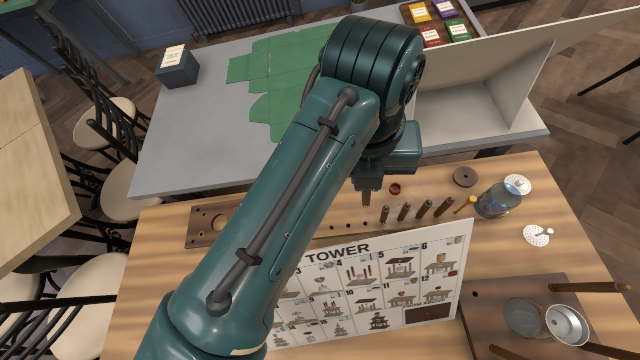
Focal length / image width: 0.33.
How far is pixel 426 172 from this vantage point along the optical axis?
0.648 metres

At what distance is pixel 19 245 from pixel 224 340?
3.665 ft

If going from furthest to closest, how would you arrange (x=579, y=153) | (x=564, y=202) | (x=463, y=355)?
1. (x=579, y=153)
2. (x=564, y=202)
3. (x=463, y=355)

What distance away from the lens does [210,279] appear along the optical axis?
0.125 m

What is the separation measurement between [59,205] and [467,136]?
51.39 inches

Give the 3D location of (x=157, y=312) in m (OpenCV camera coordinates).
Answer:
(-0.094, 0.076, 0.133)

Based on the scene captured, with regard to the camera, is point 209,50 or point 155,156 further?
point 209,50

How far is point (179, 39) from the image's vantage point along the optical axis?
2.471m

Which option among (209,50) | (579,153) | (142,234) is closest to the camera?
(142,234)

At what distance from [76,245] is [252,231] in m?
2.258

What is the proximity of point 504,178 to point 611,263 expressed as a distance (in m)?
1.055

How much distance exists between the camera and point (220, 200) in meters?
0.722

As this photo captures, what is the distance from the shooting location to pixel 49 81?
102.82 inches

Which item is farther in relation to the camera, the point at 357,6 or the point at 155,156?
the point at 357,6

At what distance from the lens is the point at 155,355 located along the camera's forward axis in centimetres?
11.9

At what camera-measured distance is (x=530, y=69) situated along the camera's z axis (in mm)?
502

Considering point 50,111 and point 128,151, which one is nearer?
point 128,151

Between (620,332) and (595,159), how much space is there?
131.9cm

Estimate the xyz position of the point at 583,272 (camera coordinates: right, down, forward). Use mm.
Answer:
(565, 198, 494)

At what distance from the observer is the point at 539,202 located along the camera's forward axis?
0.567 m

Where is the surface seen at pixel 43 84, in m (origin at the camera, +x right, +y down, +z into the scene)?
(-3.130, -1.081, 2.606)

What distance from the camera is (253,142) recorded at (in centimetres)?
72.2

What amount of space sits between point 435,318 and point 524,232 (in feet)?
0.974
